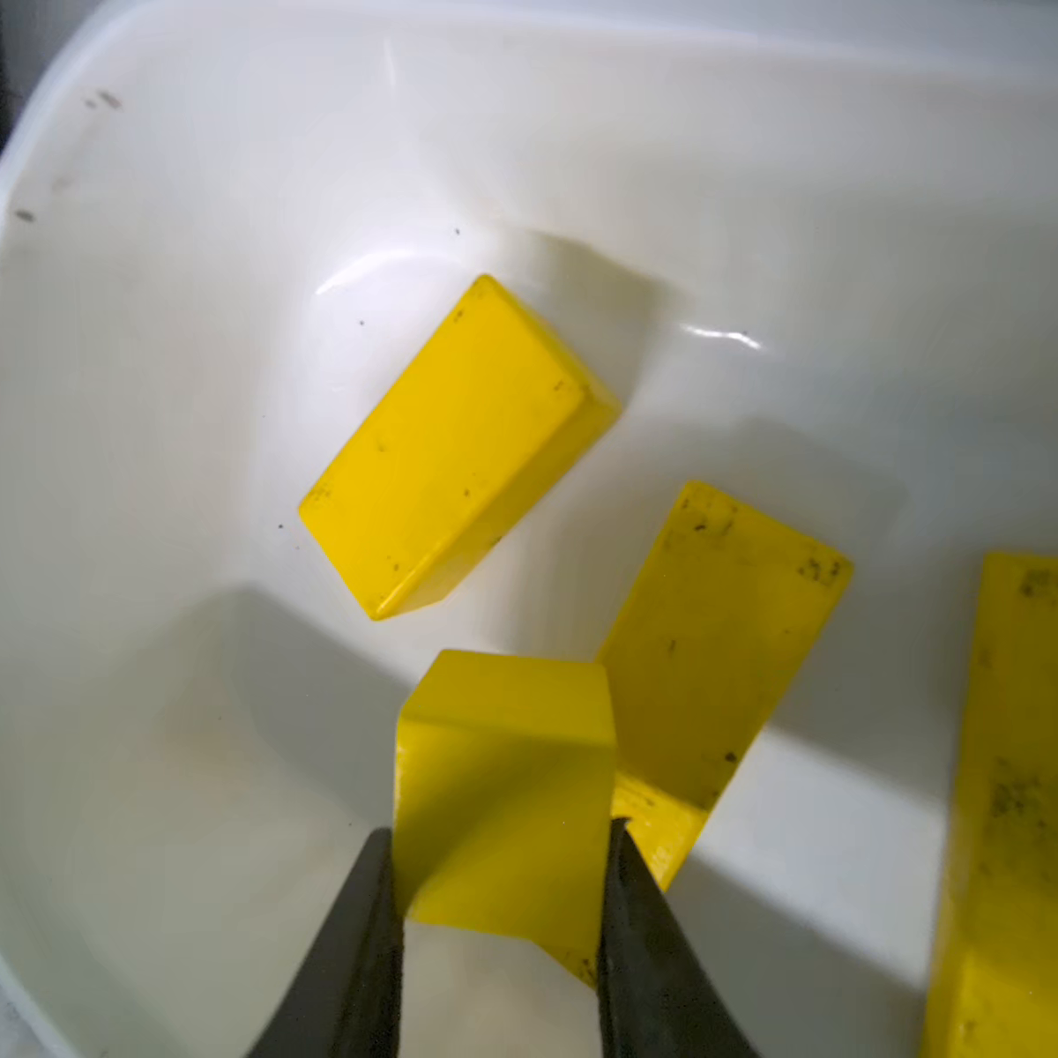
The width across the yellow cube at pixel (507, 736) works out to 2.9 centimetres.
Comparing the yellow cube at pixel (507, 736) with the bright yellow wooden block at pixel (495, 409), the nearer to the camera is the yellow cube.
